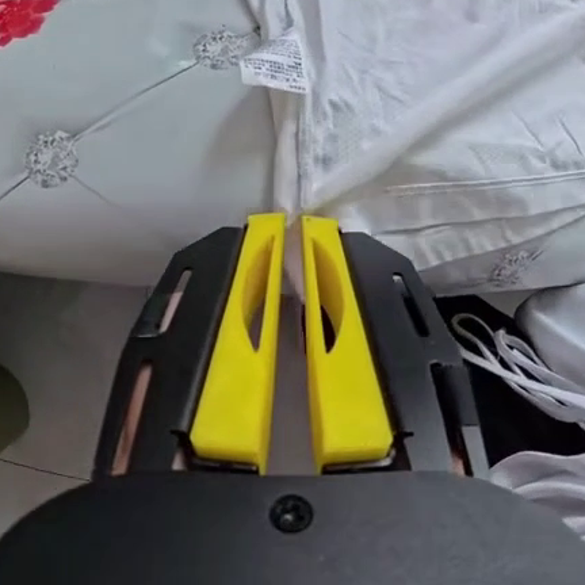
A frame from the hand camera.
Estimate the true distance between the spot at pixel (419, 14) and the spot at pixel (566, 163). I need it in cm. Format: JSON
Answer:
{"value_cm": 17.1}
Estimate depth: the spot at pixel (362, 96). I need it in cm. Format: JSON
Answer:
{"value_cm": 22.6}
How far into the scene is the spot at pixel (402, 459), counting from the camera (cm)? Format: JSON
Answer:
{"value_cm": 6.6}
